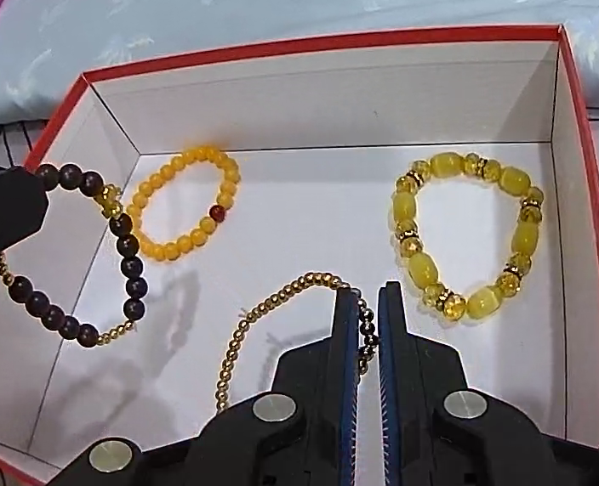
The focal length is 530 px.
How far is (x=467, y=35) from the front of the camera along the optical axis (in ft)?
0.591

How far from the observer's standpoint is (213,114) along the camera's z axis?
9.77 inches

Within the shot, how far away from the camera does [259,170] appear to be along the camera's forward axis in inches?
10.11

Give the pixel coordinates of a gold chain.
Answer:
(271, 303)

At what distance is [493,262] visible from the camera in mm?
195

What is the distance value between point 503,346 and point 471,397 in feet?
0.348

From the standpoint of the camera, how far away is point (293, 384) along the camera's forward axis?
0.305ft

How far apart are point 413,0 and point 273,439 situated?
9.24 inches

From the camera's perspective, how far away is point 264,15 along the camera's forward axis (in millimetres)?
274

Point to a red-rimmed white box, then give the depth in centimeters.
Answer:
(587, 198), 13.5 centimeters

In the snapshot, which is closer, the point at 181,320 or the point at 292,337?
the point at 292,337

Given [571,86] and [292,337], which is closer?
[571,86]

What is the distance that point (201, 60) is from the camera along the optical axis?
223 mm

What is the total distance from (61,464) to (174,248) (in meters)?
0.116

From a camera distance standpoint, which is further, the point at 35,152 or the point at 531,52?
the point at 35,152

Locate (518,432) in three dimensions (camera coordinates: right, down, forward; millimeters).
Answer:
(33, 30, 73)

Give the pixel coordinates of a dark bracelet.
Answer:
(129,257)

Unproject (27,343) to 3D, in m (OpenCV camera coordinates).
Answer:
(-0.127, 0.049, 0.219)

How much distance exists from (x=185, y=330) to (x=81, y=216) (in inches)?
3.34

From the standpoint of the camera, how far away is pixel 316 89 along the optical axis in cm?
22.1
